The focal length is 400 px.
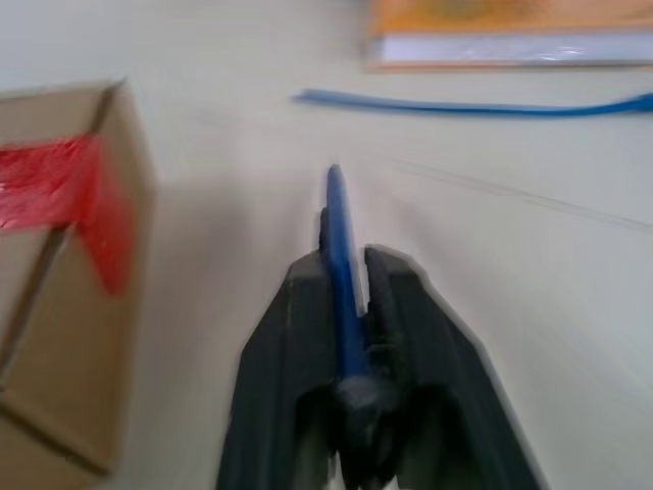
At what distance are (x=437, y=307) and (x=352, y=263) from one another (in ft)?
0.069

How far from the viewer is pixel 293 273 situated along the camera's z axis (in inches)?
2.98

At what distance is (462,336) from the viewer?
2.54 inches

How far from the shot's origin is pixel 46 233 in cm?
12.0

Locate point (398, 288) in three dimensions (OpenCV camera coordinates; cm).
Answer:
(1.4, 0.8, 7.2)

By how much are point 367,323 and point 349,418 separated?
17mm

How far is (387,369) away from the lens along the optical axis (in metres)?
0.064

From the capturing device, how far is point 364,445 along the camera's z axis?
61 mm

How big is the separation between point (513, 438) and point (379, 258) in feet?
0.124

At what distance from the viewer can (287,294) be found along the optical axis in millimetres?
70

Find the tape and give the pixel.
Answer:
(62,185)

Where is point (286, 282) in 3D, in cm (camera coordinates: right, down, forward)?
(-0.7, 0.7, 7.4)

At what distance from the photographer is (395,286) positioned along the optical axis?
0.072 meters

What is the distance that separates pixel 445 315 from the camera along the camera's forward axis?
67 millimetres

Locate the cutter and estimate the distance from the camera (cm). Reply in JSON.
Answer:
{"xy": [344, 254], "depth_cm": 8.6}
